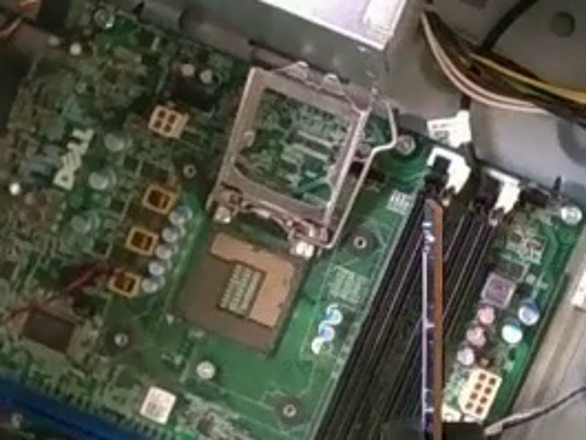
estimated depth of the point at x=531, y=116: 0.350m
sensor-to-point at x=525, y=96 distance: 0.341m
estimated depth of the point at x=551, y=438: 0.363m
